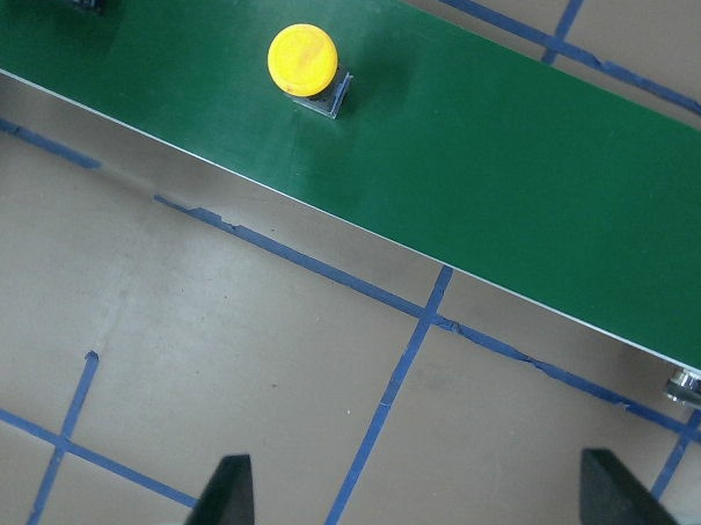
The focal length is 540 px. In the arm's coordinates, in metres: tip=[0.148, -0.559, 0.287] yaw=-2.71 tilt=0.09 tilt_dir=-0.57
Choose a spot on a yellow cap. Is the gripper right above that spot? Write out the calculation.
Yellow cap: at (302, 53)
Spot straight below the gripper: (406, 324)
Gap right in the image ≈ -0.058 m
Gap up in the image ≈ 0.181 m
Image right, in the arm's axes = (cos(yaw), sin(yaw)) = (cos(-2.71), sin(-2.71)) = (-0.908, -0.418)
Image up, in the arm's axes = (-sin(yaw), cos(yaw)) = (0.418, -0.908)
Move = gap right × image right + gap up × image up = -0.058 × (-0.908, -0.418) + 0.181 × (0.418, -0.908) = (0.128, -0.140) m
Goal = tip + move = (0.148, -0.559) + (0.128, -0.140) = (0.276, -0.699) m
Length of the move = √(0.128² + (-0.140)²) = 0.190 m
Lined up (within 0.02 m)? 0.190 ≥ 0.02, so no
